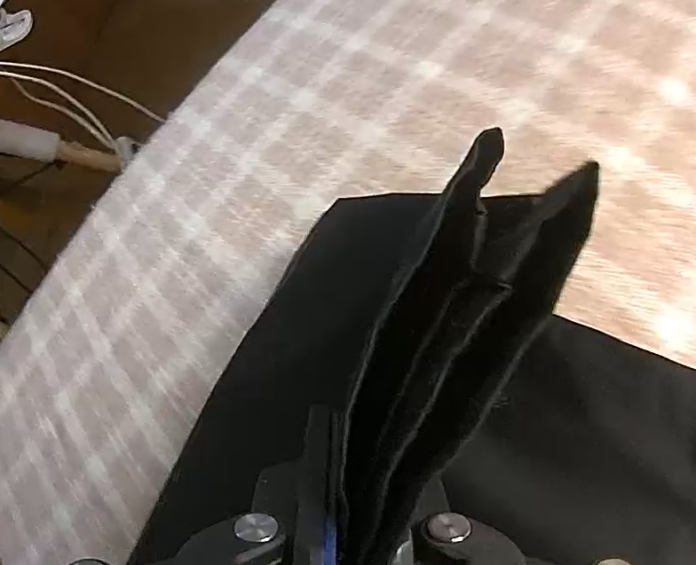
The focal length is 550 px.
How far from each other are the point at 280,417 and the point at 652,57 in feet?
0.633

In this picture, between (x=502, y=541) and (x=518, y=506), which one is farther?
(x=518, y=506)

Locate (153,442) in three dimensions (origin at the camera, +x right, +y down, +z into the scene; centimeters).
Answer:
(-8.3, 6.9, 21.8)

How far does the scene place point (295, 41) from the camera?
0.275 metres

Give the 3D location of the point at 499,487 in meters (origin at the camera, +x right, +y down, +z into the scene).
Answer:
(0.043, 0.059, 0.146)

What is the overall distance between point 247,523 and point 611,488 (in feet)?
0.337

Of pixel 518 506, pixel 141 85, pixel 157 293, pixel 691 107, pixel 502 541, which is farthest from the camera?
pixel 141 85

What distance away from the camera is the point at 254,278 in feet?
0.740

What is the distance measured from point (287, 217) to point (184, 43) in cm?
98.6

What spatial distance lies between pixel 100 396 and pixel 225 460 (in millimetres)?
120

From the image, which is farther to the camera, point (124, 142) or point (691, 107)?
point (124, 142)

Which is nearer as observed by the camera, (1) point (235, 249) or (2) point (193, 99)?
(1) point (235, 249)

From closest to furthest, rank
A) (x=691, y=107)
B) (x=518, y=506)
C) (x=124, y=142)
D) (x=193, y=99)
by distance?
(x=518, y=506) → (x=691, y=107) → (x=193, y=99) → (x=124, y=142)

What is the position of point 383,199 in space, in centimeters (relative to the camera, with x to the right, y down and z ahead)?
(1.2, -2.9, 18.9)

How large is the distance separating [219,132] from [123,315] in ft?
0.347

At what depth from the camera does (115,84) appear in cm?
113.1

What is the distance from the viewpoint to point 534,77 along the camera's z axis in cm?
20.1

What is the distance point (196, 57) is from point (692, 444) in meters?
1.067

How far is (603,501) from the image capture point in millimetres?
130

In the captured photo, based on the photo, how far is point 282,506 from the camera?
0.089m

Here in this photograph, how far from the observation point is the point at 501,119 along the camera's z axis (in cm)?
20.1

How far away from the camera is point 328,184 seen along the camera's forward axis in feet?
0.742

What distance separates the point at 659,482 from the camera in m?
0.125
